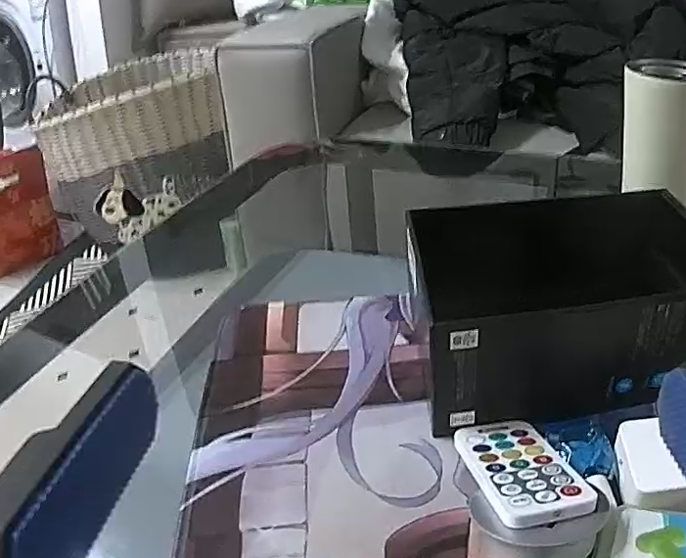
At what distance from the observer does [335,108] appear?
99.5 centimetres

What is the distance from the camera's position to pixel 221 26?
4.519 ft

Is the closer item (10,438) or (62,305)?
(10,438)

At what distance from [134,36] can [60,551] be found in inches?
62.14

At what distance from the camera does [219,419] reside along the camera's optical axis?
32.8cm

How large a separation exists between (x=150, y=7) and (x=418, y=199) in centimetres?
114.9

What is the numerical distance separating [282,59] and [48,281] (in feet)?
2.737

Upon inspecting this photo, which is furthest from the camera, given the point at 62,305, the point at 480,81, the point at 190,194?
the point at 190,194

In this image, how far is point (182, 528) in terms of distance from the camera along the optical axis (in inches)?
10.41

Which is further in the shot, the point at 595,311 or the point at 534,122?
the point at 534,122

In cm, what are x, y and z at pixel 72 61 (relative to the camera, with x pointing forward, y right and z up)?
(140.8, -73.2, 54.6)

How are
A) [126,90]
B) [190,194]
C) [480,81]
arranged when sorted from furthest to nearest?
1. [126,90]
2. [190,194]
3. [480,81]

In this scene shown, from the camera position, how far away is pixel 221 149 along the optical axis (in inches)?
48.44

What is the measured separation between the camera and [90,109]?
108.4cm

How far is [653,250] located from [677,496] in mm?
195

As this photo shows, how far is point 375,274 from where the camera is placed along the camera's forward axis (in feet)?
1.501

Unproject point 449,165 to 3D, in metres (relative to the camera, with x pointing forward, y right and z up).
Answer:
(0.642, 0.116, 0.123)

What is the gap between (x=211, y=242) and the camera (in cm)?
52.8

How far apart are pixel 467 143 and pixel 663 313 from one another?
24.20 inches

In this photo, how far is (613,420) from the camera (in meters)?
0.292

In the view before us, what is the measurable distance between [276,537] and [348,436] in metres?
0.073

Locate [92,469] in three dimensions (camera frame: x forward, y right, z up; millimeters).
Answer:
(88, -40, -31)

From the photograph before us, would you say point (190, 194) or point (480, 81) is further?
point (190, 194)
